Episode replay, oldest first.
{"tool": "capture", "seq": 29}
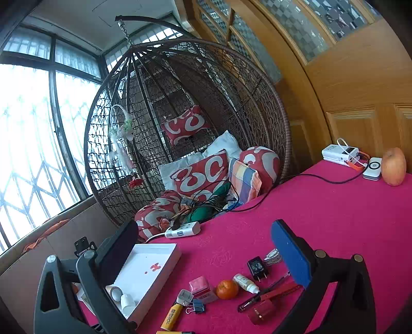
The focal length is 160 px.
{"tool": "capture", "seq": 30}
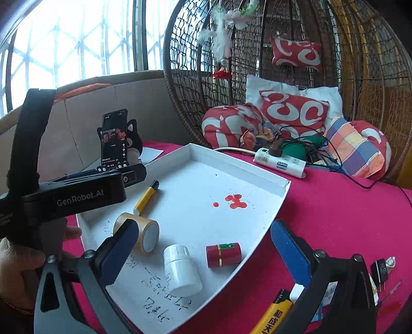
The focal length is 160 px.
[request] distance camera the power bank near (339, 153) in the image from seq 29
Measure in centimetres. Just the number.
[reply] 37.1
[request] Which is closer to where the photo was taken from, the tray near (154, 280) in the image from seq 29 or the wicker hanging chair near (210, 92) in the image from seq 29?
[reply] tray
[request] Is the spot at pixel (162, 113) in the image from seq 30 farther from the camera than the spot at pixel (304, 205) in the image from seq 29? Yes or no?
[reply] Yes.
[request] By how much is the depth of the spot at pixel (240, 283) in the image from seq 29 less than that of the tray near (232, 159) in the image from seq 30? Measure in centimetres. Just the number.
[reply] 9.7
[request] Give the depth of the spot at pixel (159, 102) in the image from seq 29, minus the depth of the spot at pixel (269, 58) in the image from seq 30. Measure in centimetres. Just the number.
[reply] 33.1
